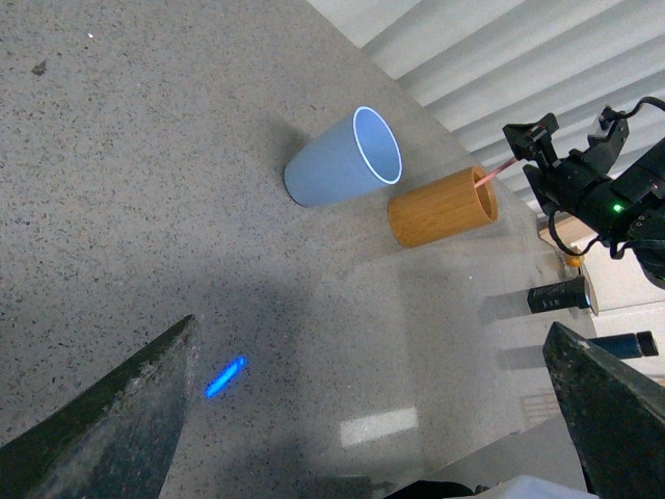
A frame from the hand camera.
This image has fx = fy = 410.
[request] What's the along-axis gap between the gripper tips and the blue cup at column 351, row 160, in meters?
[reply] 0.276
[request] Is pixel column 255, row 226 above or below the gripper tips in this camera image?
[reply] Above.
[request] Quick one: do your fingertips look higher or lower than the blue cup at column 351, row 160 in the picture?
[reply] Lower.
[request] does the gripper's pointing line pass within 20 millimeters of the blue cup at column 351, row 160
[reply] No.
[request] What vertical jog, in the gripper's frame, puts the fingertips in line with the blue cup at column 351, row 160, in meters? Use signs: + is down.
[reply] 0.039
